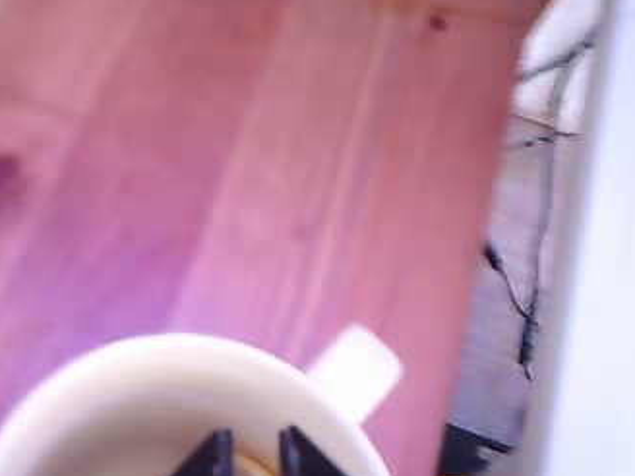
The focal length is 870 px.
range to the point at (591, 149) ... 12.2 inches.
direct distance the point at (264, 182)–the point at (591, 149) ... 4.5 inches.
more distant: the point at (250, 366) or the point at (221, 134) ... The point at (221, 134).
